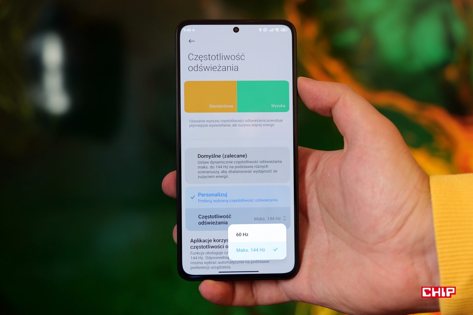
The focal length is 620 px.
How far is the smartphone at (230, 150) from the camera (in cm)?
38.6
